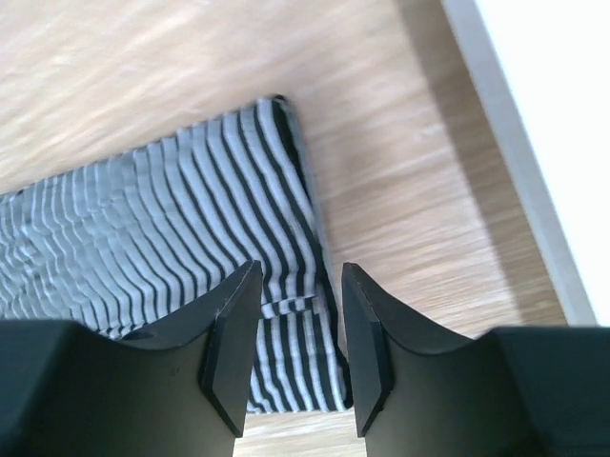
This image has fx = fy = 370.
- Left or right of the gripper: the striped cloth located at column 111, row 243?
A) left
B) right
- A
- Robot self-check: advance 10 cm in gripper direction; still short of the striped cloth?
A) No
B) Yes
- A
